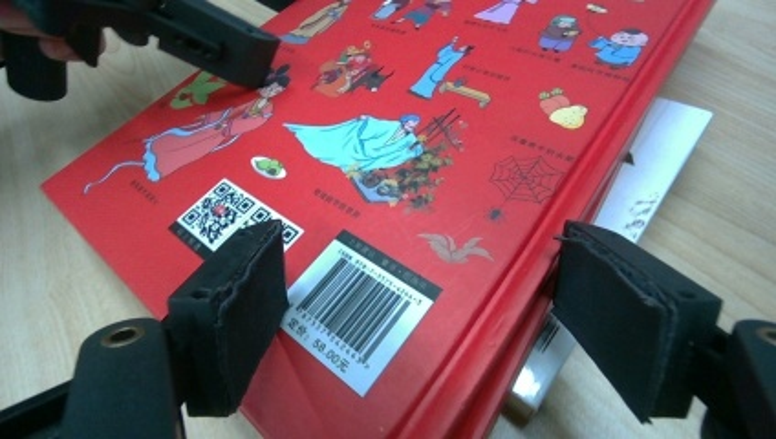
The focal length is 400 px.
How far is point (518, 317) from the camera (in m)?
0.081
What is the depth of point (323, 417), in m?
0.077
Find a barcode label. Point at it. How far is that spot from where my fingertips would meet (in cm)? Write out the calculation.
Where the fingertips would meet: pixel (418, 242), depth ≈ 11.2 cm
Barcode label: pixel (366, 306), depth ≈ 8.9 cm
Ahead = object depth - fingertip depth = 8.9 - 11.2 = -2.3 cm
Right of the fingertips ≈ -1.3 cm
Down from the fingertips ≈ 1.3 cm
Straight-line distance = √(ahead² + right² + down²) = √((-2.3)² + (-1.3)² + 1.3²) = 2.9 cm
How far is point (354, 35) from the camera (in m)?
0.176
